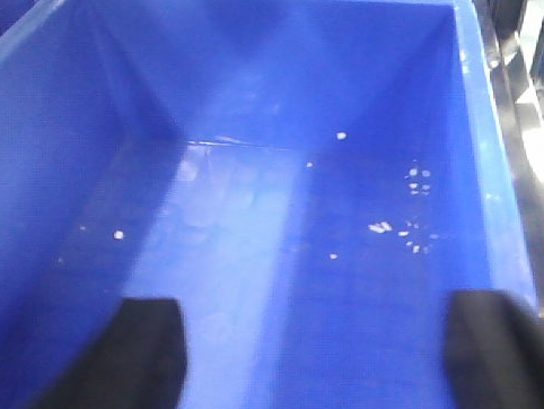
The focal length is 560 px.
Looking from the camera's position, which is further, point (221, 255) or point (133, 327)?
point (221, 255)

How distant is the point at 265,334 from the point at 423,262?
5.67 inches

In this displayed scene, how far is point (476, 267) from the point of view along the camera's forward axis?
0.919 ft

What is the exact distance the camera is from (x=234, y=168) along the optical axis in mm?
550

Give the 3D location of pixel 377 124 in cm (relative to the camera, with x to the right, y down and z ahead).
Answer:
(10.1, -7.6, 52.8)

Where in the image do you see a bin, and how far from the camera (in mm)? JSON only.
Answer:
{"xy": [280, 151], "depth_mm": 564}

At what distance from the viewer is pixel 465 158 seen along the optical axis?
33.1cm

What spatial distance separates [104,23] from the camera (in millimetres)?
506

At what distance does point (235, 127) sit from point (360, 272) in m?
0.200

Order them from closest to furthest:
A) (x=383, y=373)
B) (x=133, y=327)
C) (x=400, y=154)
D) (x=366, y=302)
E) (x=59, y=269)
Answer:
1. (x=133, y=327)
2. (x=383, y=373)
3. (x=366, y=302)
4. (x=59, y=269)
5. (x=400, y=154)

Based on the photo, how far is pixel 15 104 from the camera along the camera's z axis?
0.415 metres

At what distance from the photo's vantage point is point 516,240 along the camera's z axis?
26.0 cm

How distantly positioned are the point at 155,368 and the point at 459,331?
0.209ft

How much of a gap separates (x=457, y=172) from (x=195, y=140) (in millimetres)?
301

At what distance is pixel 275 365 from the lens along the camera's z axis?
0.402 m

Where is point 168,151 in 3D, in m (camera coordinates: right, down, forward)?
(-0.104, -0.053, 0.572)

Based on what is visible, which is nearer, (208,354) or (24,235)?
(208,354)

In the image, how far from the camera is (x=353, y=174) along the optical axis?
0.538 m
